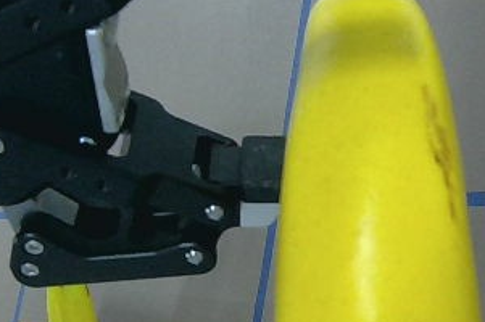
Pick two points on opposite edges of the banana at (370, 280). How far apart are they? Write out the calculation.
Real size ≈ 3.9 cm
Opposite edges: (276, 283), (476, 277)
Size in pixels = √((476 - 276)² + (283 - 277)²) = 200 px
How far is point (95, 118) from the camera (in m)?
0.20
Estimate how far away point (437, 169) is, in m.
0.15
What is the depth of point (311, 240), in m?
0.14
